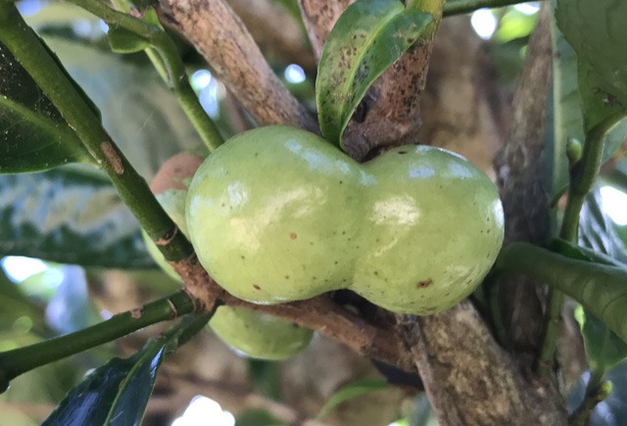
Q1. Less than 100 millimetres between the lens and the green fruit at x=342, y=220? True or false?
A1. true

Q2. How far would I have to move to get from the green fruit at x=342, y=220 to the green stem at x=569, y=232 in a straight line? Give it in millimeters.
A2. About 29 millimetres apart.

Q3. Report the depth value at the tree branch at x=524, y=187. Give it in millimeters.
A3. Its depth is about 106 millimetres.

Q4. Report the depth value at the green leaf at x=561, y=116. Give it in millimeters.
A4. Around 108 millimetres.

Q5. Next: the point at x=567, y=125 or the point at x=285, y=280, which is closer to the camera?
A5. The point at x=285, y=280, by the look of it.

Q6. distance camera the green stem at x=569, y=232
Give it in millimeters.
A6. 95 millimetres, roughly.

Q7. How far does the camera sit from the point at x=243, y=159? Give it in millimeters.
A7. Its depth is about 78 millimetres.

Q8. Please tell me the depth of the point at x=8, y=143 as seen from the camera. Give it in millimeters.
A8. I'd say 88 millimetres.

